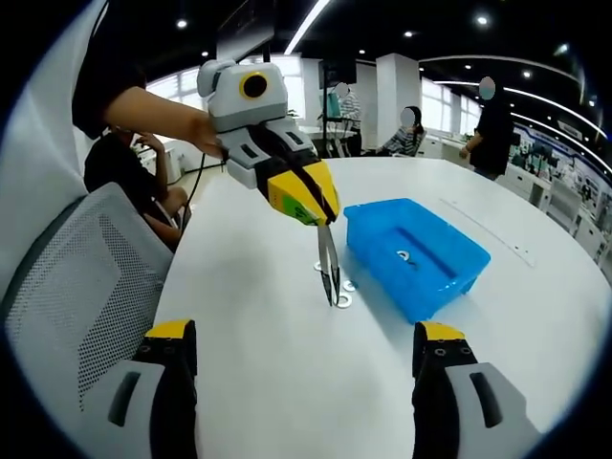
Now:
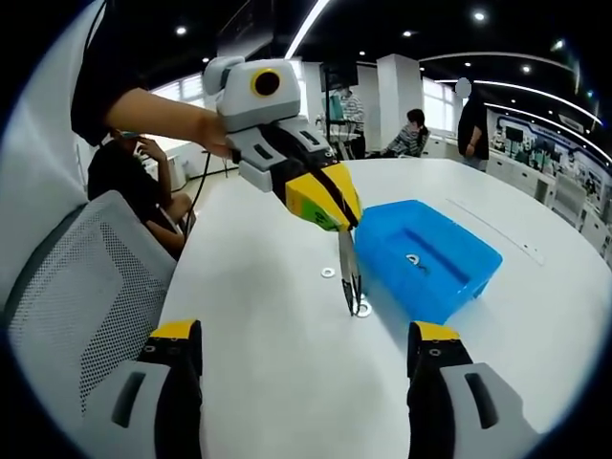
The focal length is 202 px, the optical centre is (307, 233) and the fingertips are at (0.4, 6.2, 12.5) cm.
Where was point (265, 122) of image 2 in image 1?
[253, 123]
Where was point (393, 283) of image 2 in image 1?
[384, 278]
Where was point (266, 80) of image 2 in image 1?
[254, 83]
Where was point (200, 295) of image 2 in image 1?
[194, 289]
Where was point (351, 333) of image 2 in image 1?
[333, 324]
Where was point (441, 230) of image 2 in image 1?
[432, 229]
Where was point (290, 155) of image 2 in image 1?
[274, 154]
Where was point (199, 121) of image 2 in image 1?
[192, 121]
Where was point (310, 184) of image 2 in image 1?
[291, 180]
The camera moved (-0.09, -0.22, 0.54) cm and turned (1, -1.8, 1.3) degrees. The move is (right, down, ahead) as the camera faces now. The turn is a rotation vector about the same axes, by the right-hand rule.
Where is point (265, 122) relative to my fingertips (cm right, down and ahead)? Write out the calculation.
Match in image 1: (253, 123)
Lens distortion: too large to triangulate
Depth by eye ≈ 16.7 cm
Right of the camera ≈ -4.0 cm
Down from the camera ≈ -10.4 cm
From the fingertips = (right, down, depth) − fingertips = (-4.0, -10.4, 16.7) − (0.4, 6.2, 12.5) = (-4.4, -16.6, 4.2) cm
Between the fingers? no
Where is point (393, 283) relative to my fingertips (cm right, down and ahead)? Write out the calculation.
Match in image 1: (384, 278)
Lens distortion: small
Without the rotation = (384, 278) rotated by (-1, 1.8, -1.3) degrees = (393, 280)
Parallax in y = 280 − 283 = -3 px, too small to triangulate
Depth by eye ≈ 19.1 cm
Right of the camera ≈ 8.9 cm
Down from the camera ≈ 5.2 cm
From the fingertips = (right, down, depth) − fingertips = (8.9, 5.2, 19.1) − (0.4, 6.2, 12.5) = (8.5, -1.0, 6.6) cm
Between the fingers? no
